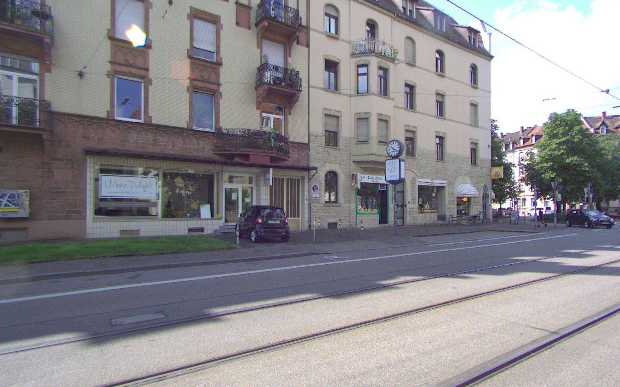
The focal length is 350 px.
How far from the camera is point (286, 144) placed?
20.5 meters

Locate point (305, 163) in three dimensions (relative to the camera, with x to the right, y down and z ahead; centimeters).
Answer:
(-29, -165, 2020)

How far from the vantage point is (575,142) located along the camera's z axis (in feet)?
142

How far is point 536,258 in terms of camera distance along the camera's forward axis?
398 inches

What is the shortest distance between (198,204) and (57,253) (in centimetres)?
832

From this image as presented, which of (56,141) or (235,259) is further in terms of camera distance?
(56,141)

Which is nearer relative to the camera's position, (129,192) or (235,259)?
(235,259)

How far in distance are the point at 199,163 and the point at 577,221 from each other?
1260 inches

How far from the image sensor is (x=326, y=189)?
73.8 ft

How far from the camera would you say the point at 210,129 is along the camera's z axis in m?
17.8

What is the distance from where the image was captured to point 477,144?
32.6 metres

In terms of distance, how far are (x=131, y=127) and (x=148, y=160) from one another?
1538 millimetres

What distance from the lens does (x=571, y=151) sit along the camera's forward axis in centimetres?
4507

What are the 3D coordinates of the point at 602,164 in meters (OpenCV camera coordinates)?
(37.49, -3.60, 45.64)

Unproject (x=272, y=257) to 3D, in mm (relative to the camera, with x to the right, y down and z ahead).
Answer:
(-1223, 1998, 11251)

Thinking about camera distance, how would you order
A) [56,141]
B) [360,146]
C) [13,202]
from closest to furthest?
[13,202] → [56,141] → [360,146]

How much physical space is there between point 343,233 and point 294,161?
5359 millimetres

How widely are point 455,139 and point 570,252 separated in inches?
799

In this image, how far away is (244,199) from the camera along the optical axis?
70.1ft

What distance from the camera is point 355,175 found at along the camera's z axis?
22671 millimetres

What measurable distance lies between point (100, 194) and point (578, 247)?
837 inches

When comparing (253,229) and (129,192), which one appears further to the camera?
(129,192)

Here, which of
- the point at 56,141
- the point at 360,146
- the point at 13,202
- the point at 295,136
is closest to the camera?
the point at 13,202
